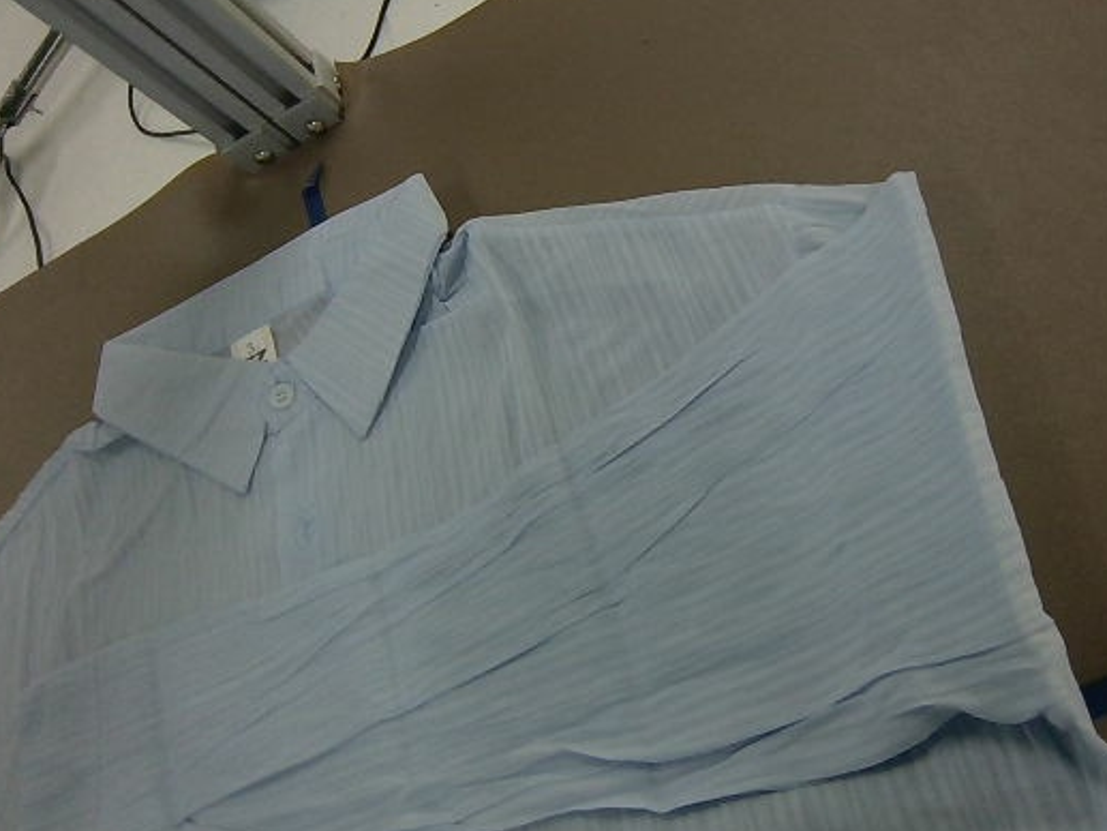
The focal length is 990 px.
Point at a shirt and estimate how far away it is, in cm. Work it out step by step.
Location: (512, 425)
Opposite edges: (571, 210), (571, 808)
Span in pixels = 808 - 210 = 598 px
Real span ≈ 24.0 cm
Depth = focal length * real span / span in pixels = 990 * 24.0 / 598 = 39.7 cm
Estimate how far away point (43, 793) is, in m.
0.432
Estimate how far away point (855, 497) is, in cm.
33.8
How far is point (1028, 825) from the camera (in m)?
0.282
